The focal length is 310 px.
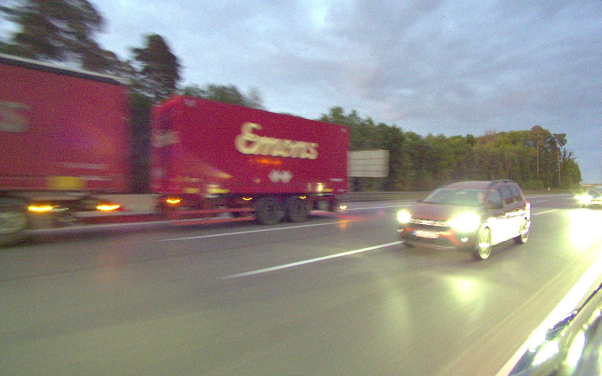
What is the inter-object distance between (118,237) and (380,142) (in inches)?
2069

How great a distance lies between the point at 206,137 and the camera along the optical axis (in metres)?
9.48

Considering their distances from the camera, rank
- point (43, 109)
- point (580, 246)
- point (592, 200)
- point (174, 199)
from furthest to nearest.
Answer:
point (592, 200)
point (174, 199)
point (580, 246)
point (43, 109)

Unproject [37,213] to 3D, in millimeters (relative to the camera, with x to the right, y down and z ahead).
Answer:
(-5898, 641, 7071)

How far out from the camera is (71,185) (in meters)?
7.38

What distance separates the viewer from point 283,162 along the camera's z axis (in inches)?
447

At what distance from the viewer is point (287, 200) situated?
11618 millimetres

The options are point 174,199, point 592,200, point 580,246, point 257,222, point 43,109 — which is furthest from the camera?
point 592,200

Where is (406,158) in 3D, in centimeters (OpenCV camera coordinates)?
(2259, -513, 6409)

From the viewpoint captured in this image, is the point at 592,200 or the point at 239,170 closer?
the point at 239,170

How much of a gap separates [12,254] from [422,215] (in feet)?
27.6

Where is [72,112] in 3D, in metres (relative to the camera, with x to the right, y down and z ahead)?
(-5.30, -1.64, 7.36)

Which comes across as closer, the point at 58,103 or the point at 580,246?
the point at 58,103

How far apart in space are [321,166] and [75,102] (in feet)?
27.0

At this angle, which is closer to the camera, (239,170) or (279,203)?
(239,170)

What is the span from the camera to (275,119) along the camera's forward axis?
36.5 feet

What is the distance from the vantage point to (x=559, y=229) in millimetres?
10774

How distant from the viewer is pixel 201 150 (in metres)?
9.37

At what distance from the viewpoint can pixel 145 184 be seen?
8.42 metres

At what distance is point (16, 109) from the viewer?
264 inches

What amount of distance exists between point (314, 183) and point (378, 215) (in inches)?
170

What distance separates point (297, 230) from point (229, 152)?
3236 millimetres

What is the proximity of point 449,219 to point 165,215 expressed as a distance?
805cm
